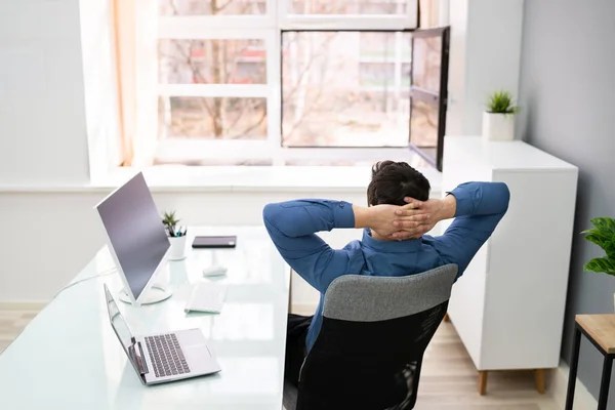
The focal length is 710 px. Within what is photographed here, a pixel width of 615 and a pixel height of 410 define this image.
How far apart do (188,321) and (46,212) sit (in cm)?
208

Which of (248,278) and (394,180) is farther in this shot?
(248,278)

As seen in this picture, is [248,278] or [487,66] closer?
[248,278]

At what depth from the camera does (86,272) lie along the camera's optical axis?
106 inches

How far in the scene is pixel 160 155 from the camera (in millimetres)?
4605

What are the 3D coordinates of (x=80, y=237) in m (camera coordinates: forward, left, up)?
(4.04, 1.28, -0.18)

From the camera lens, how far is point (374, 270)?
76.7 inches

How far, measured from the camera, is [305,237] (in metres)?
1.95

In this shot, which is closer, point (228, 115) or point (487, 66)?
point (487, 66)

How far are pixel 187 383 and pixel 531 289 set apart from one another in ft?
5.54

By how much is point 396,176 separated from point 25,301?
2.93 metres

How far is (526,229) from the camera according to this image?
293 centimetres

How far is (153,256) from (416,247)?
1.00 meters

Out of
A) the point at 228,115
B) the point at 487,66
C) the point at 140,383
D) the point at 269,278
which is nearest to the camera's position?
the point at 140,383

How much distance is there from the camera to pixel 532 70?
3551 millimetres

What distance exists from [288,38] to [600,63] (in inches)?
86.6

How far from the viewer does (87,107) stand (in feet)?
12.8

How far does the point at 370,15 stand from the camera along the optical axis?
442cm

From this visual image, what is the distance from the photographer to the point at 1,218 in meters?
4.02

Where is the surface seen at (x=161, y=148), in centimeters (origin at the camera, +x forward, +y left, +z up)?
(460, 94, 37)

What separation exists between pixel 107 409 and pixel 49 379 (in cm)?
25

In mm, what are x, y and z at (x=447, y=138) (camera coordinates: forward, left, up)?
(3627, -710, 335)

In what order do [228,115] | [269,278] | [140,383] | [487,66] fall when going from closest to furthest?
[140,383] → [269,278] → [487,66] → [228,115]
